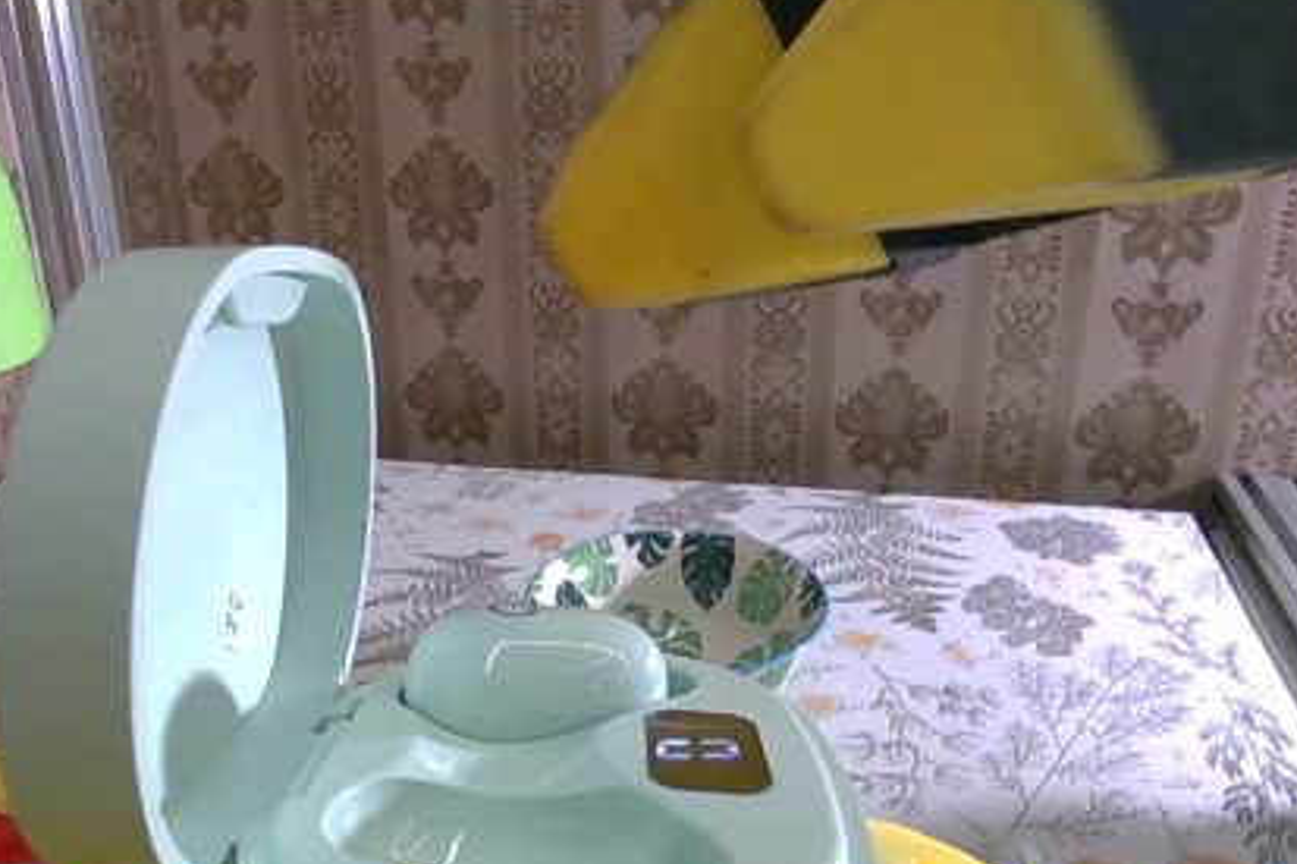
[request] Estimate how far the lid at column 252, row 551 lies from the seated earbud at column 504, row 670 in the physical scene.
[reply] About 3.5 cm.
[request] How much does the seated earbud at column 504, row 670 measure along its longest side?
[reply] About 2.2 cm.
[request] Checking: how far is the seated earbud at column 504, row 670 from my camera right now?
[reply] About 9.9 cm.
